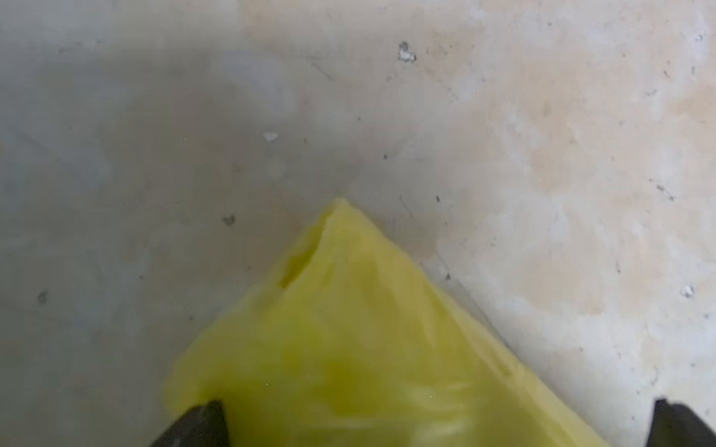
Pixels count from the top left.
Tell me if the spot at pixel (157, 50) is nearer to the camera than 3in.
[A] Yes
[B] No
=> [B]
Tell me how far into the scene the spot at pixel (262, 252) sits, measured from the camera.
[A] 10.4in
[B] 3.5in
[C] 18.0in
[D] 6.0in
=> [D]
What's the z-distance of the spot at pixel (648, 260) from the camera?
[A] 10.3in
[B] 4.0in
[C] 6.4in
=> [C]
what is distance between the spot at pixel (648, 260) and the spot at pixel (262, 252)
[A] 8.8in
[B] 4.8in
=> [B]
